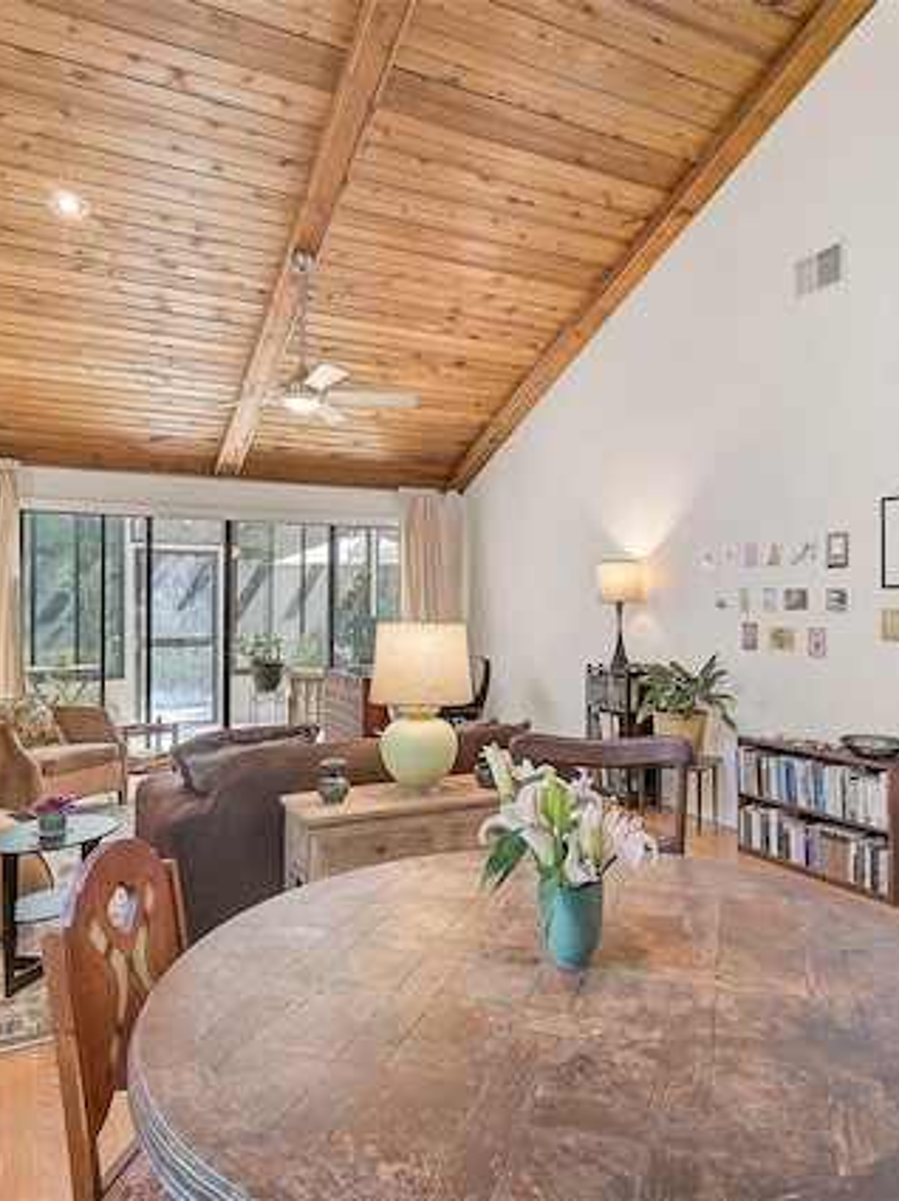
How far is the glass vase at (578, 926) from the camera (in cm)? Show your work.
Endpoints: (574, 886), (574, 970)
Physical span ≈ 12.7 cm
Span in the image = 970 − 886 = 84 px
Focal length ≈ 880 px
Distance from the camera = focal length × physical span ÷ span in the image = 880 × 12.7 ÷ 84 = 133.0 cm
